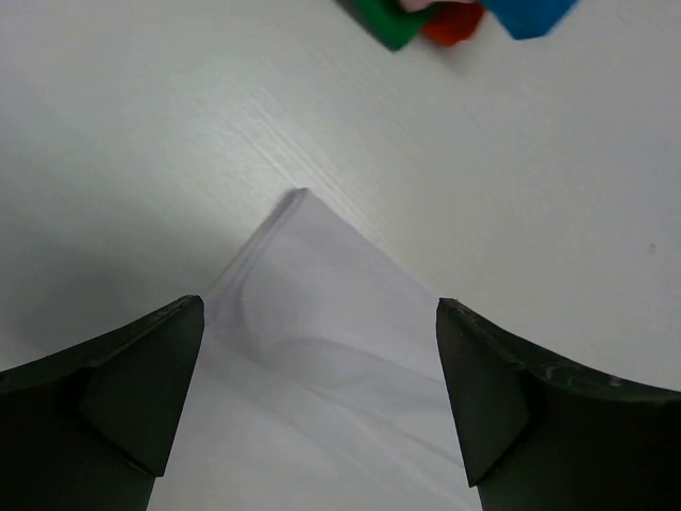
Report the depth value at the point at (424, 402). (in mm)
312 millimetres.
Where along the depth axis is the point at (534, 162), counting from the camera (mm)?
314 millimetres.
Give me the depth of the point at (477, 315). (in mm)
121 millimetres.
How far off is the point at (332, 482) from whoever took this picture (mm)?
295 millimetres.
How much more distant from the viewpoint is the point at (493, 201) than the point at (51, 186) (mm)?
96 millimetres.
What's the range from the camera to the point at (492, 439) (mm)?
96 millimetres.
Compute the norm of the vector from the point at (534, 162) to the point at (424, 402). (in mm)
200 millimetres.
